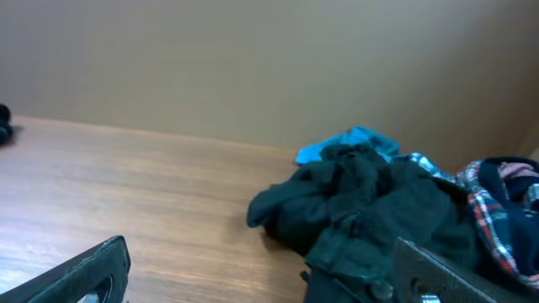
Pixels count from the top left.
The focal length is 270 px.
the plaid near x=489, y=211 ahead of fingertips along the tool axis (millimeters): 134
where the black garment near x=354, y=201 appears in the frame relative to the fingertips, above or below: above
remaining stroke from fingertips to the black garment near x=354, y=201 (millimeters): 157
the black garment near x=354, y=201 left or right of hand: right
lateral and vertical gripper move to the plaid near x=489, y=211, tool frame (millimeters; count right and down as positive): 206, 85
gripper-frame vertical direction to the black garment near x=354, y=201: down
